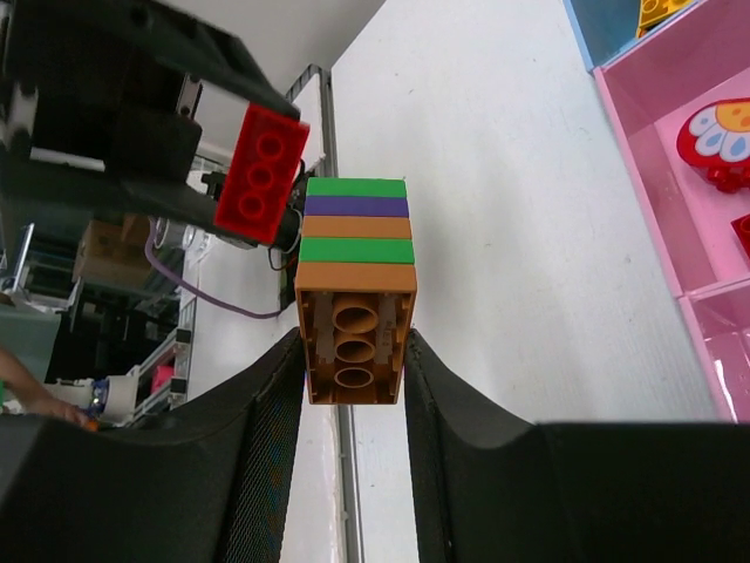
A gripper closing on the red lego at (272, 141) needs an opening of about 3.1 cm.
Lengthwise, the red lego at (272, 141) comes in at around 6.5 cm.
